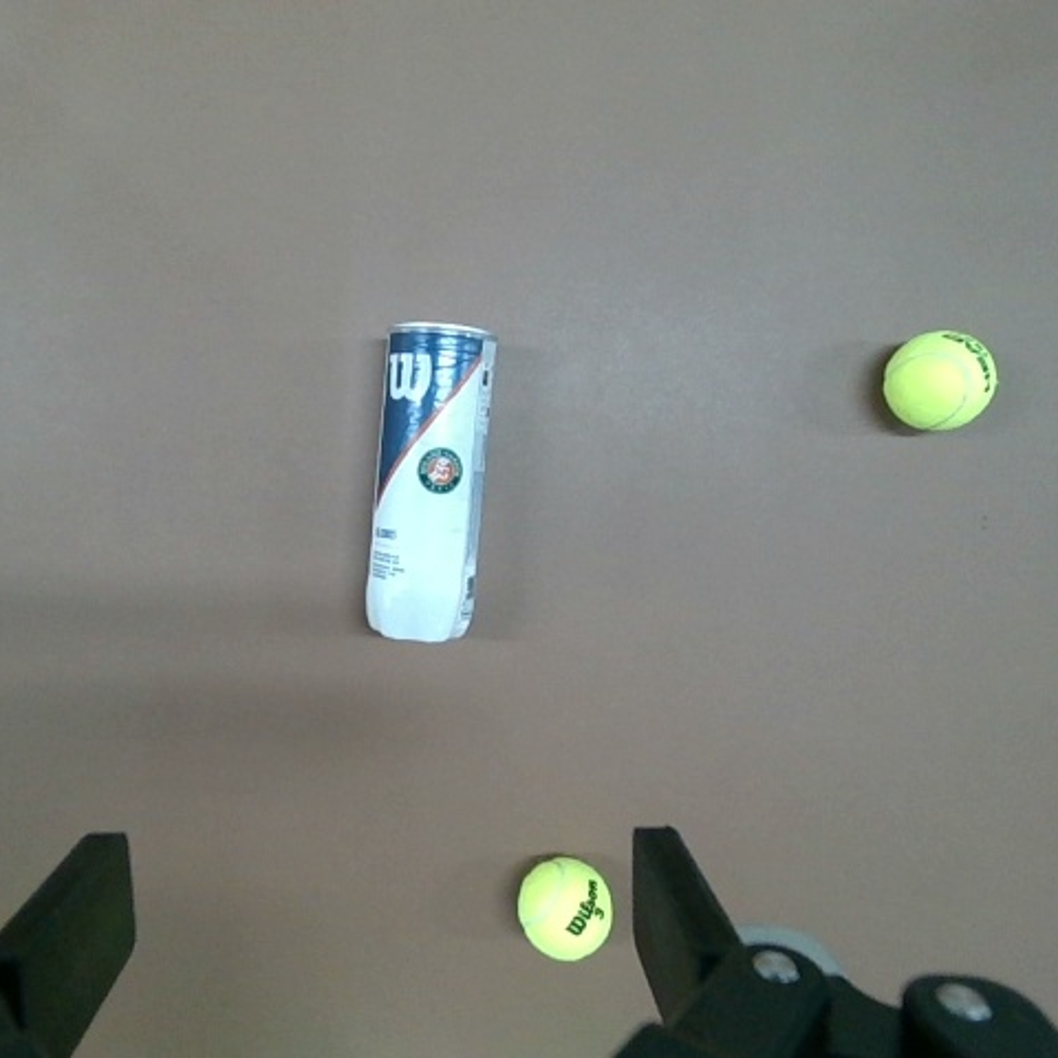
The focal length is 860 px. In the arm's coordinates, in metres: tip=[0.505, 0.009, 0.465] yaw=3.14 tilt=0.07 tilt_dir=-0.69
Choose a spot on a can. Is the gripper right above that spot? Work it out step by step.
Can: pixel (422, 578)
Going straight down, the gripper lands at: (452, 579)
Gap right in the image ≈ -0.020 m
Gap up in the image ≈ 0.001 m
Image right, in the arm's axes = (cos(yaw), sin(yaw)) = (cos(3.14), sin(3.14)) = (-1.000, 0.002)
Image up, in the arm's axes = (-sin(yaw), cos(yaw)) = (-0.002, -1.000)
Move = gap right × image right + gap up × image up = -0.020 × (-1.000, 0.002) + 0.001 × (-0.002, -1.000) = (0.020, -0.001) m
Target = tip + move = (0.505, 0.009) + (0.020, -0.001) = (0.525, 0.008) m
Distance to move = √(0.020² + (-0.001)²) = 0.02002 m
Lined up (within 0.02 m)? 0.02002 ≥ 0.02, so no
